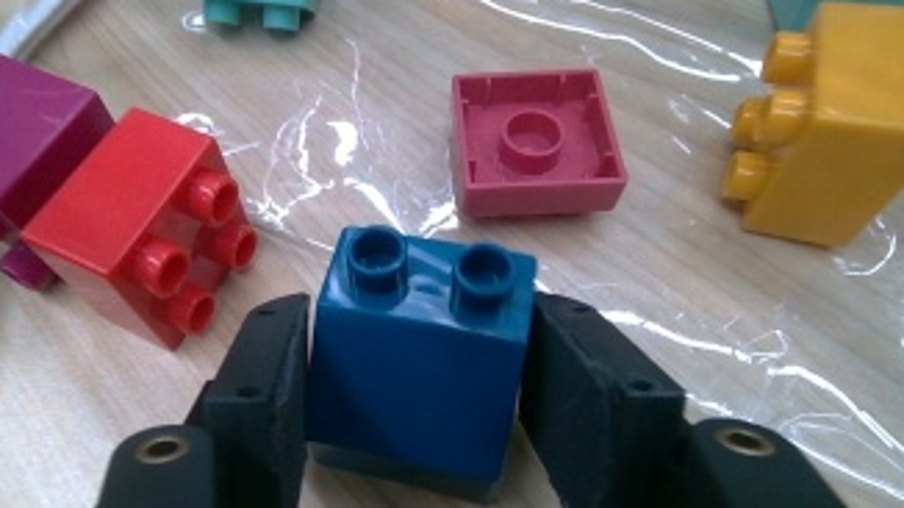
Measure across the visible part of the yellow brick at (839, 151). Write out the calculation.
Physical size ≈ 4.4 cm
Edge pixels: (825, 245), (861, 6)
Apparent size = √((861 - 825)² + (245 - 6)²) = 242 px
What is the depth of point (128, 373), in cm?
12.0
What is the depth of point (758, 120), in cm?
11.5
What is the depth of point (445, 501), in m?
0.106
